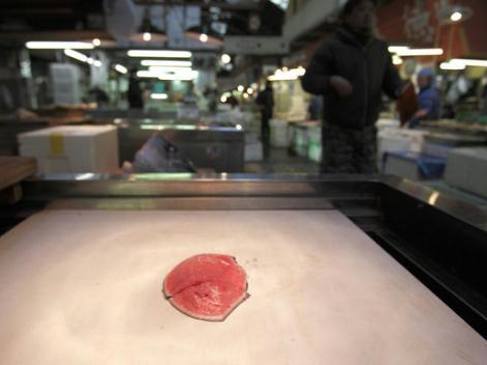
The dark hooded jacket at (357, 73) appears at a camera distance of 329.5 cm.
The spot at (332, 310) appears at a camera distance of 163.8 cm.
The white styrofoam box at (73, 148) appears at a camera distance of 285.6 cm.
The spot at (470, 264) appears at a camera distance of 174.6 cm.
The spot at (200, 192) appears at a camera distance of 224.6 cm.
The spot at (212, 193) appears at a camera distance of 224.6 cm.
